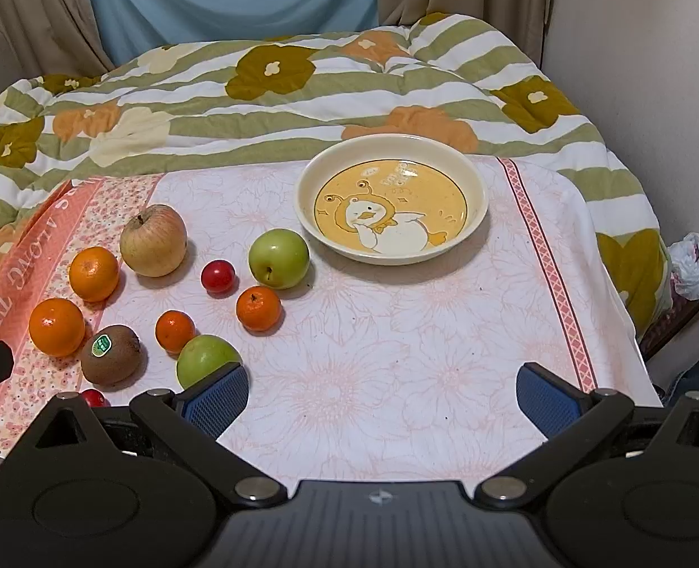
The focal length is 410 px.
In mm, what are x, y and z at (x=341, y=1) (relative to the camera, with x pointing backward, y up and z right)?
(-1348, 1075, -50)

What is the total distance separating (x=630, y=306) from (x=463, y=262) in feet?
1.535

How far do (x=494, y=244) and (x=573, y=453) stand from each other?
36.7cm

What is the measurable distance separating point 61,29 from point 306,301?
5.402 feet

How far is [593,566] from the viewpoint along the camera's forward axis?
1.44 inches

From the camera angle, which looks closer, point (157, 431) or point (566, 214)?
point (157, 431)

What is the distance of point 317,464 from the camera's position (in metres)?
0.287

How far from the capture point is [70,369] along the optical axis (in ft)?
1.134

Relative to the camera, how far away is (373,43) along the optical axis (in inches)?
44.66

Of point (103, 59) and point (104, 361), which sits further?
point (103, 59)

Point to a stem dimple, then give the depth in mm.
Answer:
(140, 218), 387 mm

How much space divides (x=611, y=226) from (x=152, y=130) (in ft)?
3.353

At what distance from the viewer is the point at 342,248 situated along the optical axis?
37.0 cm

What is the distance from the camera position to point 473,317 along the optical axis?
1.173ft

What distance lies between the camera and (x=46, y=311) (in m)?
0.331

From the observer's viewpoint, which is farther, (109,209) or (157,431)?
(109,209)

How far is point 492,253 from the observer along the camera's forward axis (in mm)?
400

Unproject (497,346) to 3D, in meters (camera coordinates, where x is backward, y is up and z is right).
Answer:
(-0.338, -0.053, 0.124)

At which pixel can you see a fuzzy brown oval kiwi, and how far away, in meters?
[110,355], 0.315 meters
